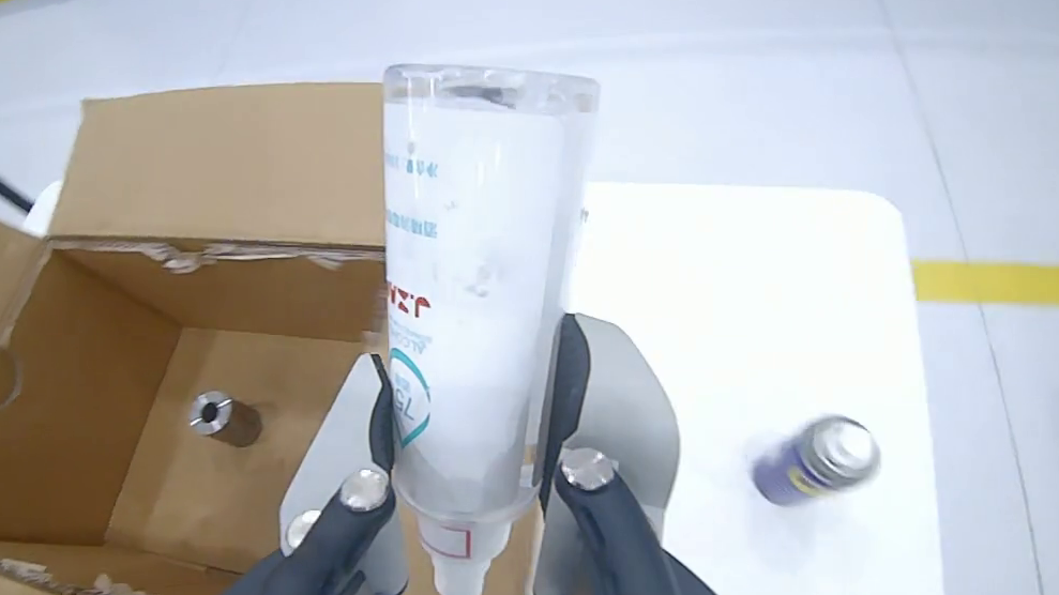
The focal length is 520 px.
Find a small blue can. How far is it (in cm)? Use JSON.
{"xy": [816, 461], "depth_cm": 28.5}
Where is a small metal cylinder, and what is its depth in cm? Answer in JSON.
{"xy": [221, 416], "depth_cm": 41.3}
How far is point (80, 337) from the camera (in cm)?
42.3
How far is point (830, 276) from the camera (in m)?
0.433
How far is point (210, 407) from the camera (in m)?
0.418
